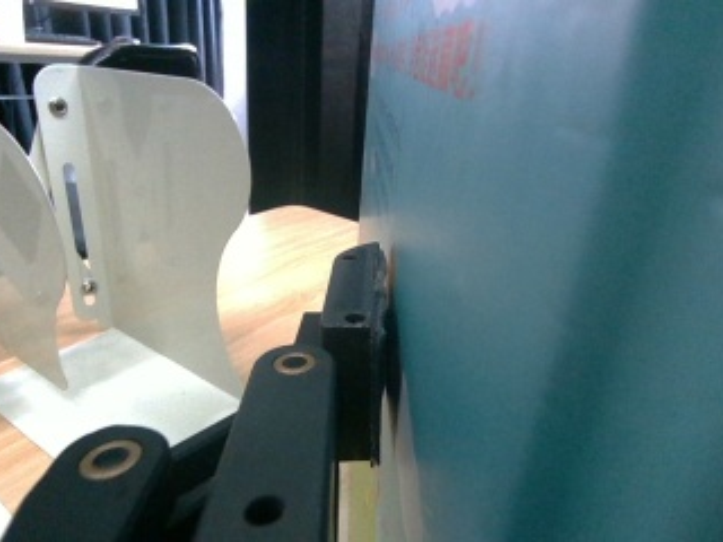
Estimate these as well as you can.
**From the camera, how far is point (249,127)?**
143.6 cm

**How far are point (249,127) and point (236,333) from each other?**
120.1 cm

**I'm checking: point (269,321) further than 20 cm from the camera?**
yes

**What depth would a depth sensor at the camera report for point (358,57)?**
143.2 cm

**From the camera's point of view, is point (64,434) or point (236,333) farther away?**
point (236,333)

